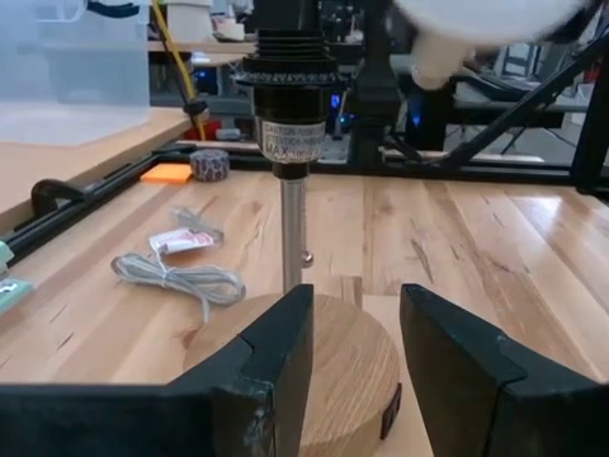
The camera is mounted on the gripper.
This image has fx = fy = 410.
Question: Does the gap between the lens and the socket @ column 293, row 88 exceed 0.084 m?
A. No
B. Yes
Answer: B

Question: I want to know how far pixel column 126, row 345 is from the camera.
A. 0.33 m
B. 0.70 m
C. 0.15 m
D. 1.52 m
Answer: A

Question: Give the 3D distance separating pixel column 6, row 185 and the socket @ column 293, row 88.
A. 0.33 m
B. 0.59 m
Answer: B

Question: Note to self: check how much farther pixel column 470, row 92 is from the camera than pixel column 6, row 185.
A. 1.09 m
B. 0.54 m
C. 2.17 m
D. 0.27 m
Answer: B

